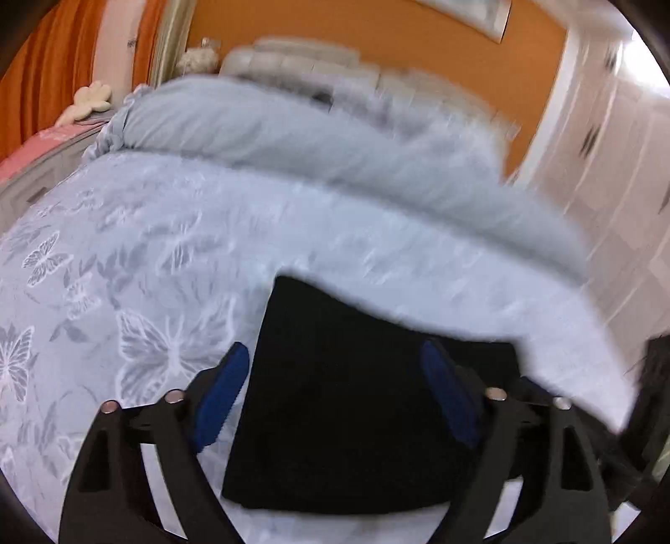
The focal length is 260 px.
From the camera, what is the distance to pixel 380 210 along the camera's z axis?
1.830 feet

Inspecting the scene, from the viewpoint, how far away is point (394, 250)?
0.452 m

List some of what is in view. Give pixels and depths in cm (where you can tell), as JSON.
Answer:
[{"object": "black pants", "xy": [356, 402]}, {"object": "rolled grey duvet", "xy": [314, 138], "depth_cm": 56.3}, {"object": "cream headboard", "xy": [293, 59], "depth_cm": 105.9}, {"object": "butterfly-print bedspread", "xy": [126, 260], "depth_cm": 27.5}]

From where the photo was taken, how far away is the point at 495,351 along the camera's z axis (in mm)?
249

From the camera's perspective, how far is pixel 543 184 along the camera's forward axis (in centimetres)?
147.4

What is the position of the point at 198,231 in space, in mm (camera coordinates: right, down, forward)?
(-209, -64, 359)

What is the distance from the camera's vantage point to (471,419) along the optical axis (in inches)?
2.48

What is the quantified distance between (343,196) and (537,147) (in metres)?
2.029

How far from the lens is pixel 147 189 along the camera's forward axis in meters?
0.409

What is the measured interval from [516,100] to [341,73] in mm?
1330

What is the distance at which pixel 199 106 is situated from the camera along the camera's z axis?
0.531 m

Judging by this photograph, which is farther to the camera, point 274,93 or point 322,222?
point 274,93

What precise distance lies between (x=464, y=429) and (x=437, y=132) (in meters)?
1.046

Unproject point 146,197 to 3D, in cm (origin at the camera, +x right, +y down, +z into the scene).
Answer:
(-36.1, -14.5, 39.0)

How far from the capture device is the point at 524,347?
34.5 cm

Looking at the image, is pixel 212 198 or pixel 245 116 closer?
pixel 212 198

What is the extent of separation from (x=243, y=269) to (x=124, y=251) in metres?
0.192

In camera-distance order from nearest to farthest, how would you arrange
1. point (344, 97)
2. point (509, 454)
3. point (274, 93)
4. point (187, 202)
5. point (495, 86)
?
point (509, 454) < point (187, 202) < point (274, 93) < point (344, 97) < point (495, 86)
